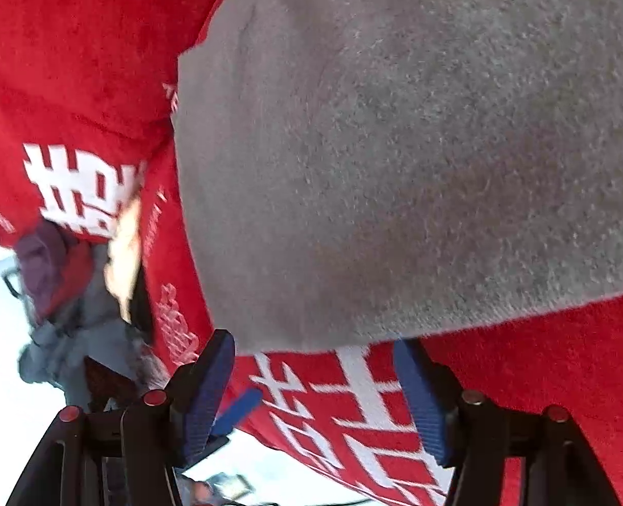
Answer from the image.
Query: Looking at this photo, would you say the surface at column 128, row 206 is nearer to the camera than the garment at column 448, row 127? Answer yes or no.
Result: No
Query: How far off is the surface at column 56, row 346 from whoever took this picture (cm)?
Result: About 56.6 centimeters
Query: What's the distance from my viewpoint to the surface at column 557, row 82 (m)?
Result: About 0.061 meters
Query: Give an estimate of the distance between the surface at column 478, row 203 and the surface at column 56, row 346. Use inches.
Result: About 34.3 inches
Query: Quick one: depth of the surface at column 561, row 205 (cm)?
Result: About 7.0 centimeters
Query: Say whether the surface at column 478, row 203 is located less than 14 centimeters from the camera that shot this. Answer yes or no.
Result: Yes
